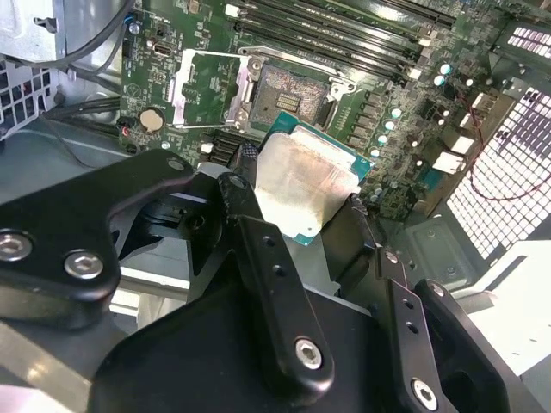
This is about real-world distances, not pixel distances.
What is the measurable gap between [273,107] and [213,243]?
217 millimetres

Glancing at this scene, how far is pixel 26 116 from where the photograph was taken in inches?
10.92

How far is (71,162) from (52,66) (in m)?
0.098

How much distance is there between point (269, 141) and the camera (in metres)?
0.133

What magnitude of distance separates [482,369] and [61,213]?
10.6 cm

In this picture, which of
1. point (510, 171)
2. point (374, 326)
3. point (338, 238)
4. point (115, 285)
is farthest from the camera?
point (510, 171)

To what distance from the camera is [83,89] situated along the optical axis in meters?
0.313

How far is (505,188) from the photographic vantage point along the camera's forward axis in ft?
0.818

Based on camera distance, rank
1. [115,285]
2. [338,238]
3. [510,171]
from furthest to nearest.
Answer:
[510,171]
[338,238]
[115,285]

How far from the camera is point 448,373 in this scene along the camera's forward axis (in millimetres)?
94

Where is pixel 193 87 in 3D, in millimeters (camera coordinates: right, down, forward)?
(-69, -101, 293)

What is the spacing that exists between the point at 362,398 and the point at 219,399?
29 millimetres

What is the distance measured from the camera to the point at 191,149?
1.076ft

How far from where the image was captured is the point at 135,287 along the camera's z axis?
221mm

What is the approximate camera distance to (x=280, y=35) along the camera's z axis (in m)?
0.266

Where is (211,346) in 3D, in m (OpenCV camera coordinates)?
(-0.011, 0.026, 0.063)

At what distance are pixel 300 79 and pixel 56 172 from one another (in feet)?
0.709

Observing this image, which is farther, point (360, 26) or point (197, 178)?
point (360, 26)

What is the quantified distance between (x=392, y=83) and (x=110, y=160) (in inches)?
10.20

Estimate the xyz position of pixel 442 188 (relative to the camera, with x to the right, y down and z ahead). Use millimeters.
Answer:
(159, -16, 321)

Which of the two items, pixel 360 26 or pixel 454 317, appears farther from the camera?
pixel 360 26

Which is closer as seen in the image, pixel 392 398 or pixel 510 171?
pixel 392 398

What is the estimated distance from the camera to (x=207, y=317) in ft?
0.221
